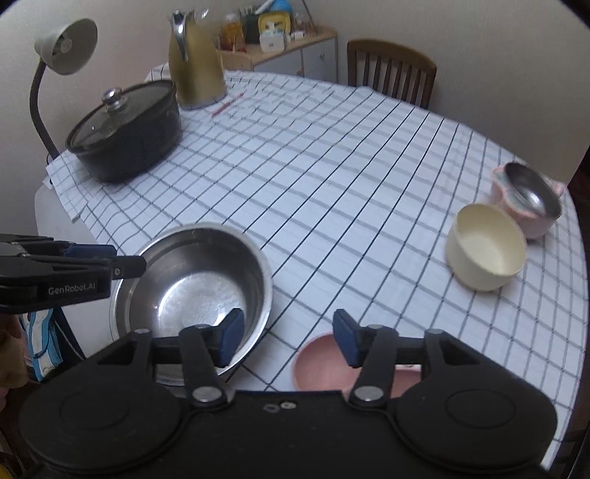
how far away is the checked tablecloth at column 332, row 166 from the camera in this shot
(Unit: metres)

0.445

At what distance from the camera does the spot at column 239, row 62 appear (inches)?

30.2

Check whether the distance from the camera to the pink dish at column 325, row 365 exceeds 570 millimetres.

No

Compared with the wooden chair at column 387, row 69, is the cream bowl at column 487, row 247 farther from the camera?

No

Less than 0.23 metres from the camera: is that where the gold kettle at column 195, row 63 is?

No

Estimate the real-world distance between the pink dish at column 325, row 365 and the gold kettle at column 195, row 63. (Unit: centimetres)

70.4

